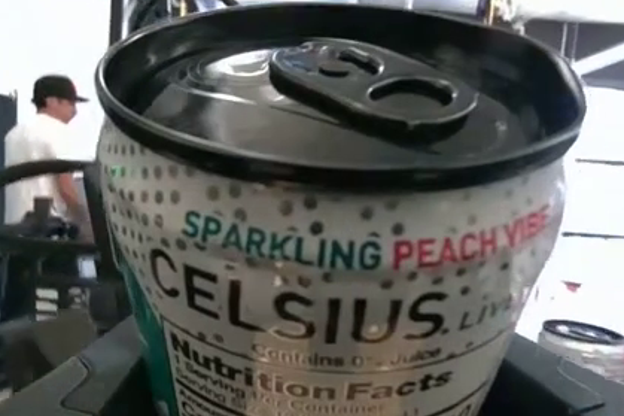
The up/down move of the end effector in its own frame that lines it up with the slim can at (584, 342) is 13.0 cm down.
To grasp the slim can at (584, 342), the jaws have to slide right.
